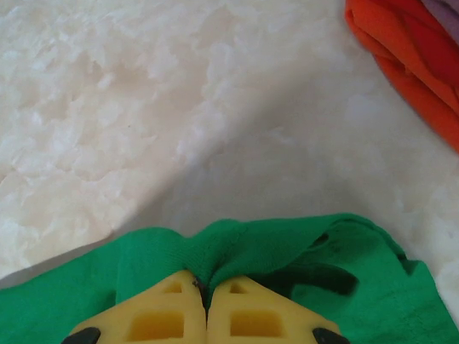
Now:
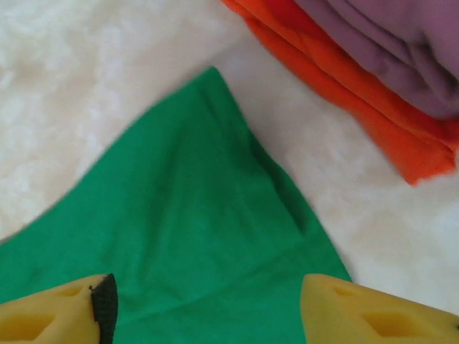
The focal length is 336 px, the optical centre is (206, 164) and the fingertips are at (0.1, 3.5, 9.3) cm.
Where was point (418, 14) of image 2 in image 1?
out of view
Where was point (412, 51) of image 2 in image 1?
out of view
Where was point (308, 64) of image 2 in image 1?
[456, 122]
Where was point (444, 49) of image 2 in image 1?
out of view
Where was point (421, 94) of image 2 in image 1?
out of view
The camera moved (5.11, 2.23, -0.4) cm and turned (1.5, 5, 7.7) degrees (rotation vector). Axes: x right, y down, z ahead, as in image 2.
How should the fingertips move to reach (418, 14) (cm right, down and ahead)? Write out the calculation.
Same point in image 1: out of view, so can't triangulate
Estimated depth ≈ 10.5 cm
Right of the camera = (x - centre x) · depth / focal length = (418 - 206) · 10.5 / 336 = 6.6 cm
Down from the camera = (y - centre y) · depth / focal length = (14 - 164) · 10.5 / 336 = -4.7 cm
Offset = (right, down, depth) - fingertips = (6.6, -4.7, 10.5) - (0.1, 3.5, 9.3) = (6.5, -8.2, 1.2) cm
Is that point where the fingertips would close? no
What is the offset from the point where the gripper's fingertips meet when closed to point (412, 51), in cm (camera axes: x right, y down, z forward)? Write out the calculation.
Same point in image 1: out of view, so can't triangulate
Estimated depth ≈ 11.3 cm
Right of the camera = (x - centre x) · depth / focal length = (412 - 206) · 11.3 / 336 = 6.9 cm
Down from the camera = (y - centre y) · depth / focal length = (51 - 164) · 11.3 / 336 = -3.8 cm
Offset = (right, down, depth) - fingertips = (6.9, -3.8, 11.3) - (0.1, 3.5, 9.3) = (6.8, -7.3, 2.0) cm
Is that point where the fingertips would close? no
